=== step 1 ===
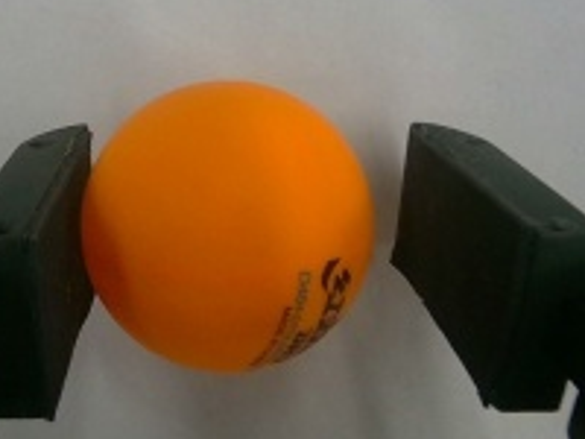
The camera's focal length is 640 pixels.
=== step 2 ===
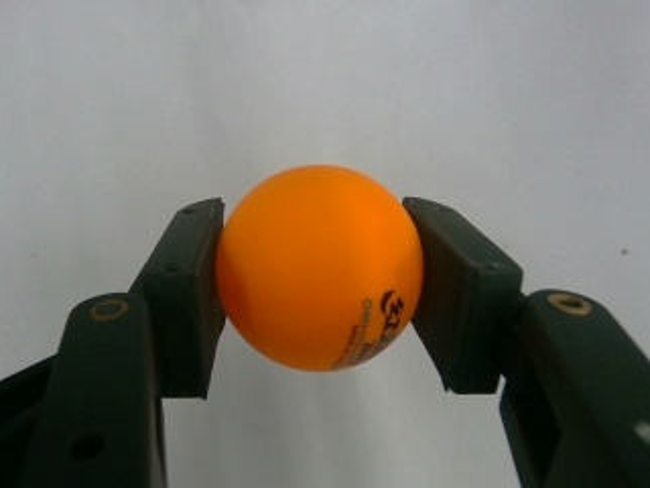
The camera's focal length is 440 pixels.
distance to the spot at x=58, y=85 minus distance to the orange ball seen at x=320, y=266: 8.9 centimeters
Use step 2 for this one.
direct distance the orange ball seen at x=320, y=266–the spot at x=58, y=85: 15.7 centimeters
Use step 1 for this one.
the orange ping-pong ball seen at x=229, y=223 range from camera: 7.4 centimeters
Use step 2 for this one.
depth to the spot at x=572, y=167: 18.0 centimeters
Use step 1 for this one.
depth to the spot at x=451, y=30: 11.5 centimeters
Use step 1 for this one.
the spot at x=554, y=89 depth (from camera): 11.7 centimeters
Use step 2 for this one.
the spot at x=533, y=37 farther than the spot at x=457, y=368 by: 9.8 centimeters
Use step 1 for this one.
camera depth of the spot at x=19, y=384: 7.0 centimeters
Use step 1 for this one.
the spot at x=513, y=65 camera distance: 11.6 centimeters
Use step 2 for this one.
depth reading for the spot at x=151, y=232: 16.9 centimeters
